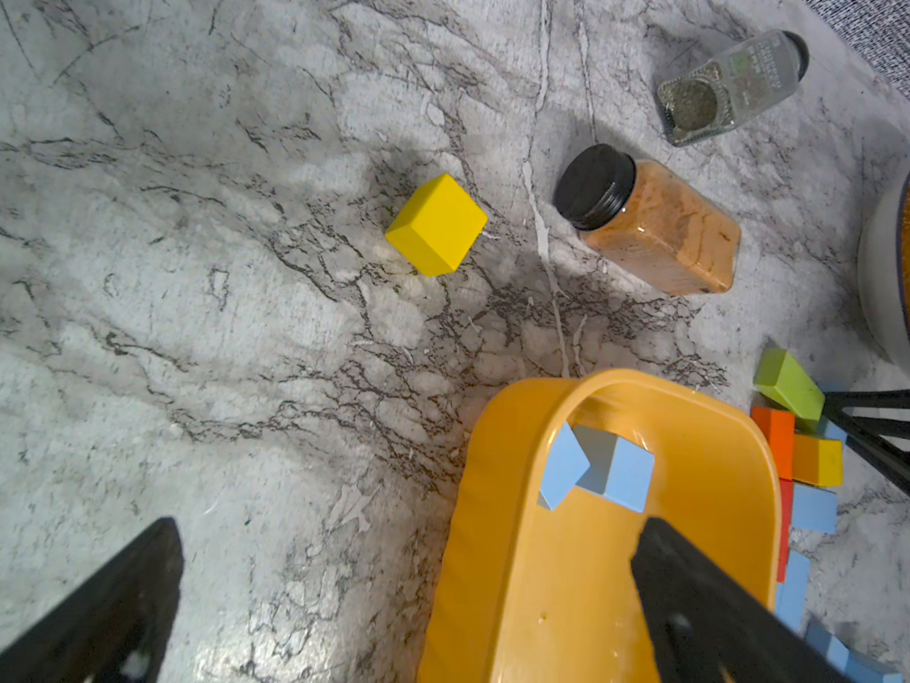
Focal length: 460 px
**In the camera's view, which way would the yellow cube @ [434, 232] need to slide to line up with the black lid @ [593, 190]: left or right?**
right

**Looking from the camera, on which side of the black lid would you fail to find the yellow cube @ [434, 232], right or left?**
right

